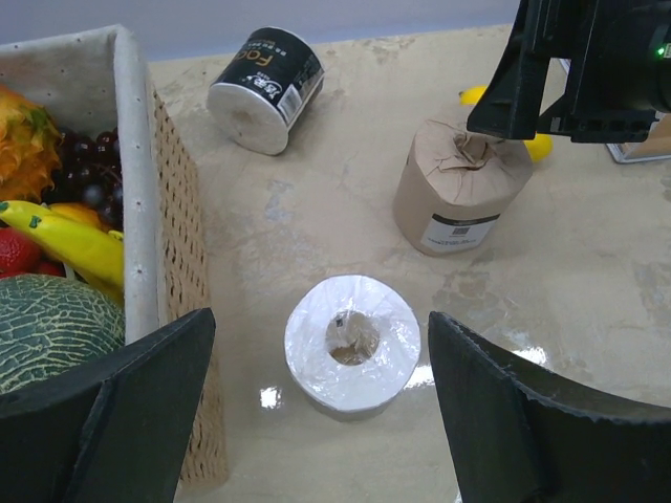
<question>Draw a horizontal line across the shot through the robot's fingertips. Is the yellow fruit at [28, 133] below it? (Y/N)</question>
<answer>N</answer>
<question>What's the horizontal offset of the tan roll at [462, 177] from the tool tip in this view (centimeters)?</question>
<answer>right 11.2</answer>
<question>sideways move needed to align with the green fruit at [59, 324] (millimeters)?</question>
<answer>left 137</answer>
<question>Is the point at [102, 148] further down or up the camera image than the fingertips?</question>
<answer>up</answer>
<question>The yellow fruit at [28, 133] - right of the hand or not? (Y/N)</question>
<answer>N</answer>
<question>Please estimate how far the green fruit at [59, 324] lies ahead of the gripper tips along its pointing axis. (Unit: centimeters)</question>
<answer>3.2</answer>
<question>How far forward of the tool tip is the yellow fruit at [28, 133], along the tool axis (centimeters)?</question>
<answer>20.4</answer>
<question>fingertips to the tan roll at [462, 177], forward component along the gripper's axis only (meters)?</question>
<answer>0.197</answer>
